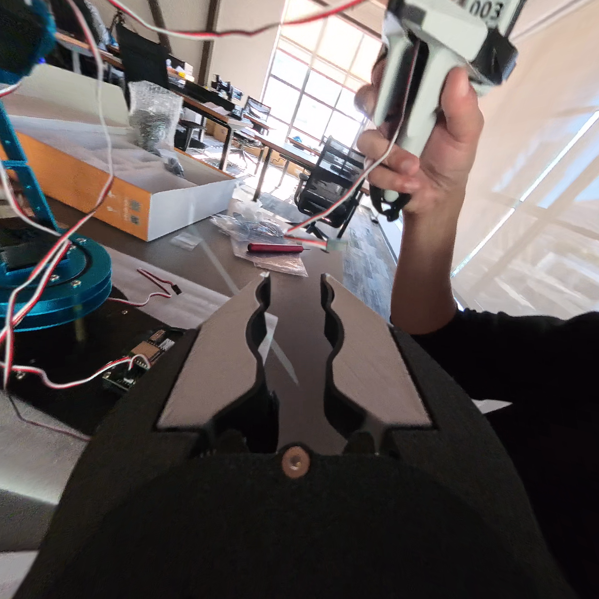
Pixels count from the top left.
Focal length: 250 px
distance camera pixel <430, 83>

It's about 15 centimetres away.

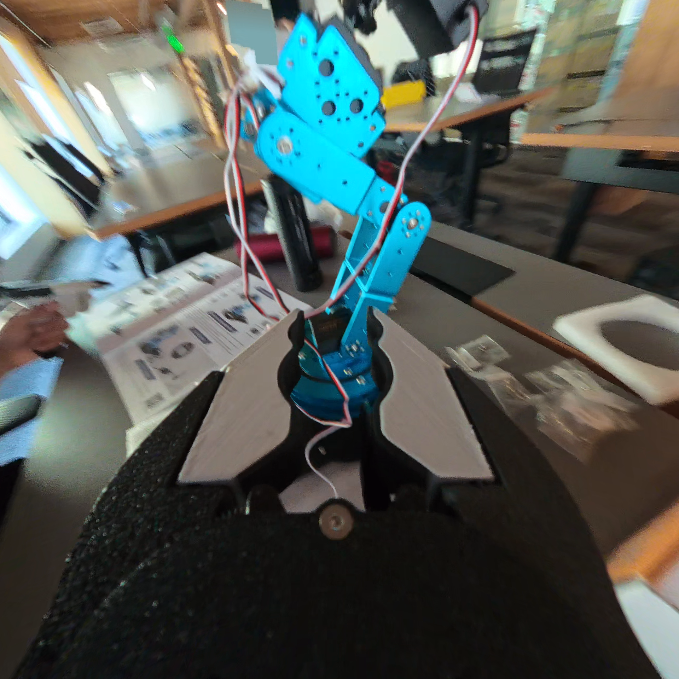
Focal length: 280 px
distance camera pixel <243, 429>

It's about 7 centimetres away.

